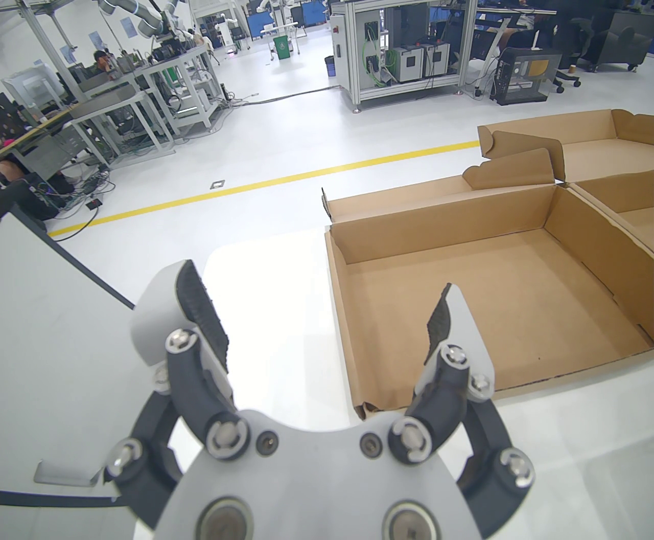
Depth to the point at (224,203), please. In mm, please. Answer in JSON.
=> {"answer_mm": 1763}
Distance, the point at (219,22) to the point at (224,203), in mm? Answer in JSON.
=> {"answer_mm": 5873}
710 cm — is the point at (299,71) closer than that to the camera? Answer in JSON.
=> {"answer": true}
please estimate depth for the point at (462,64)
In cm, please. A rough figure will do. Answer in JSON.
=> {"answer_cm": 224}
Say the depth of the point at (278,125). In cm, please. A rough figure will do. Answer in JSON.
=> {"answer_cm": 256}
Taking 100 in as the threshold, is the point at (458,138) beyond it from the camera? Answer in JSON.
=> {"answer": false}
